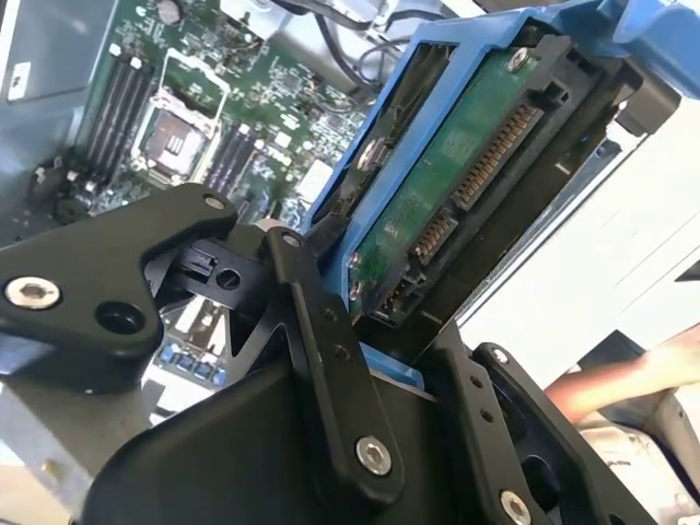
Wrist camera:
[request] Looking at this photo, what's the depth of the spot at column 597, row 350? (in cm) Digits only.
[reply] 85.3
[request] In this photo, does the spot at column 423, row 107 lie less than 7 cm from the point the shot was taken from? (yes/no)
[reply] no
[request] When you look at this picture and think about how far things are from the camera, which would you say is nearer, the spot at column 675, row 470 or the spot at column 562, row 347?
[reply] spot at column 562, row 347
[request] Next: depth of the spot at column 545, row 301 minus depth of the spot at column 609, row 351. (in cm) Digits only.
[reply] -25.9
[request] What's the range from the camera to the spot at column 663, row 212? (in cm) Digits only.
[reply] 52.9
